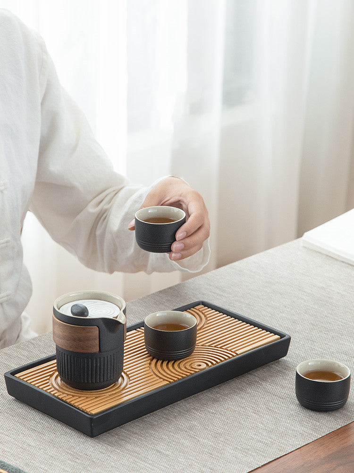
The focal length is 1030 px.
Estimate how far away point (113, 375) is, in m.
1.07
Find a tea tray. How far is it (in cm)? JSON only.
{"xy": [151, 374], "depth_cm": 110.7}
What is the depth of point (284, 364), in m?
1.18
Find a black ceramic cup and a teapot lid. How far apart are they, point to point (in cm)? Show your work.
Black ceramic cup: at (321, 387), depth: about 107.0 cm
Teapot lid: at (90, 308), depth: about 105.8 cm
Gap in the image plane: about 25.3 cm
Depth gap = 107.0 - 105.8 = 1.2 cm
Distance = sqrt(gap in the image plane^2 + depth gap^2) = sqrt(25.3^2 + 1.2^2) = 25.3 cm
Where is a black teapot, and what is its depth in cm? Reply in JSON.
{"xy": [89, 338], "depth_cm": 102.9}
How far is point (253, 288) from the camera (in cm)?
137.3
